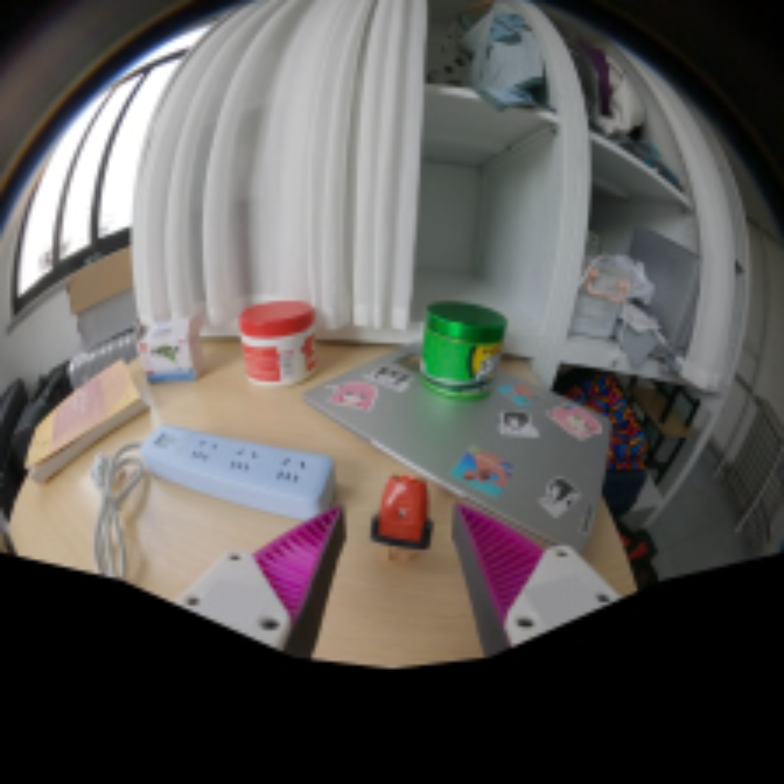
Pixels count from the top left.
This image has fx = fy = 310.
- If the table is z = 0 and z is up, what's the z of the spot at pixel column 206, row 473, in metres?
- Roughly 0.03 m
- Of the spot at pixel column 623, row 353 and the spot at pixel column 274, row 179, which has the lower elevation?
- The spot at pixel column 623, row 353
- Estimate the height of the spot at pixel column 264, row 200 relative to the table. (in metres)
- Roughly 0.24 m
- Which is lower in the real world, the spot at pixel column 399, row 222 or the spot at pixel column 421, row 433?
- The spot at pixel column 421, row 433
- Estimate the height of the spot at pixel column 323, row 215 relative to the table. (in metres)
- Roughly 0.20 m
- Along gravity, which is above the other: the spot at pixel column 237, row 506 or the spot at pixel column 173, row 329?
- The spot at pixel column 173, row 329
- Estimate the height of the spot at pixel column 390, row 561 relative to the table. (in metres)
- Roughly 0.00 m
